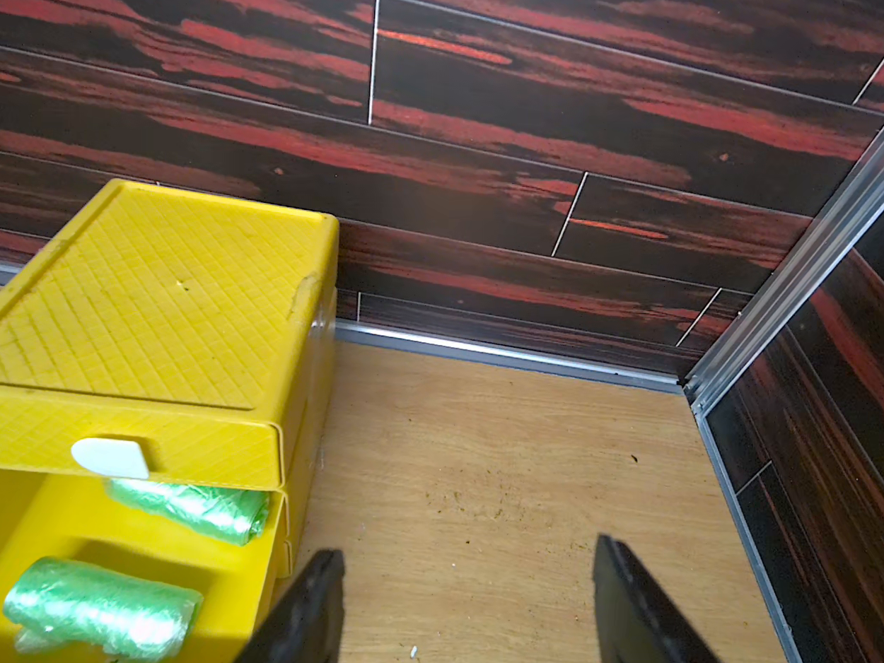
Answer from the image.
1. Nudging the green roll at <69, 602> so it sits further from the image's vertical centre line means moving it which way, left or right? Format: JSON
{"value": "left"}
2. To line up the gripper with the green roll, which way, right or left, should the gripper be moved in the camera's view? Format: JSON
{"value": "left"}
3. If you counted objects on each side of the photo's vertical midline, which side's count, left or right, would leave out the yellow drawer at <149, 334>? Format: JSON
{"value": "right"}
4. Would shoving the yellow drawer at <149, 334> rightward bring it closer to the middle of the picture? Format: JSON
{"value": "yes"}
